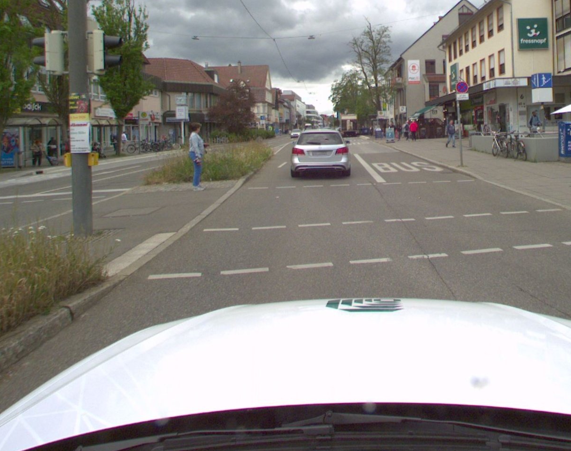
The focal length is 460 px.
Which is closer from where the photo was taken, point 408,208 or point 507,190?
point 408,208

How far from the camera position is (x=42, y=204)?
38.1ft

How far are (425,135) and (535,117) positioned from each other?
17.5 m

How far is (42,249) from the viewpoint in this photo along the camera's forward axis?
4002mm

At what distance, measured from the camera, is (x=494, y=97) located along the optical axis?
29241 mm

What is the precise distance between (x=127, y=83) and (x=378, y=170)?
984 inches

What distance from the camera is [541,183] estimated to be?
1059 centimetres

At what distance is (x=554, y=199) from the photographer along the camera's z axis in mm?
8302

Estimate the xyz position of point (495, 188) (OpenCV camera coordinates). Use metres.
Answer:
(4.98, -0.79, 10.24)

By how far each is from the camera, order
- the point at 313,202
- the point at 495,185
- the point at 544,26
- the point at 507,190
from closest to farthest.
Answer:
the point at 313,202 < the point at 507,190 < the point at 495,185 < the point at 544,26

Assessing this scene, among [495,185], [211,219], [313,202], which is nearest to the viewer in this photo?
[211,219]

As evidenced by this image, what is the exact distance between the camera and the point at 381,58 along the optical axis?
53.9m

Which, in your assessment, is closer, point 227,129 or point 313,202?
point 313,202

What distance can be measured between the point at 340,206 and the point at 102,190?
308 inches

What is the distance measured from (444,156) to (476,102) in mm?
18566

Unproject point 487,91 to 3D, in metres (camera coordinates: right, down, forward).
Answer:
(13.13, -8.34, 27.06)

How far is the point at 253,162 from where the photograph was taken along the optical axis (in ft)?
52.7

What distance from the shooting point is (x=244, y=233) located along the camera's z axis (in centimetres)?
692

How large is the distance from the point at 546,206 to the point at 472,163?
8.15 metres

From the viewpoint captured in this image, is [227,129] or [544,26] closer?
[544,26]

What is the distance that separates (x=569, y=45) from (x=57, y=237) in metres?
29.0

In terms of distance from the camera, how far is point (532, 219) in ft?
22.4

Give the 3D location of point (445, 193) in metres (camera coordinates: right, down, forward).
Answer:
(3.51, -0.63, 9.66)
